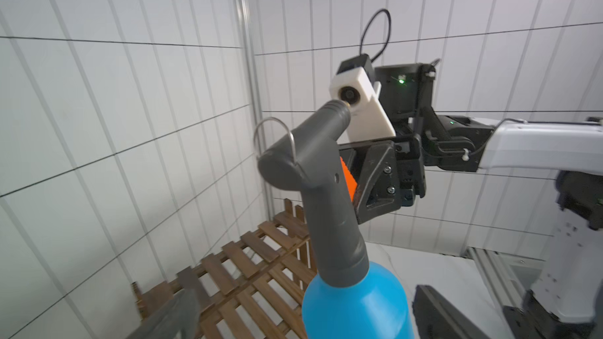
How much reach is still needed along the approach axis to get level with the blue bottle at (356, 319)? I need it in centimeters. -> 3.6
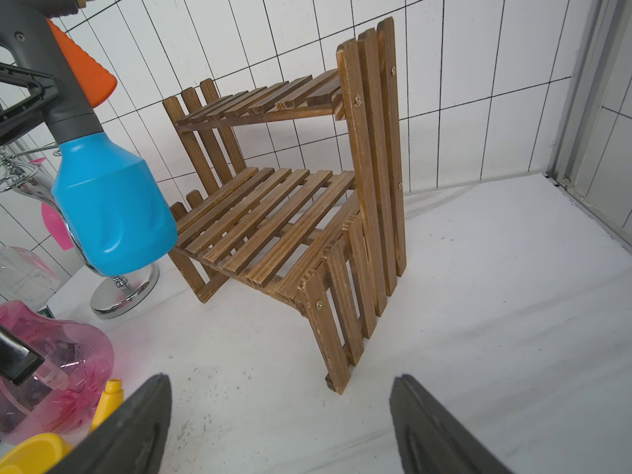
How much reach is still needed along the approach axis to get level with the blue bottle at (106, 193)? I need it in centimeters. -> 18.9
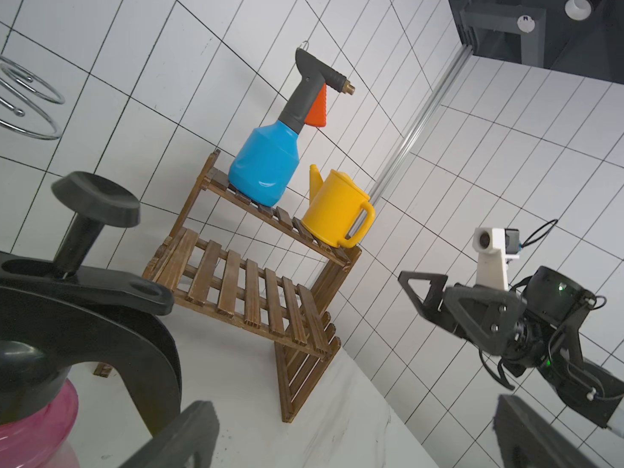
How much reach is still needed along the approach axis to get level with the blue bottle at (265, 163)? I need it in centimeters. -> 40.3
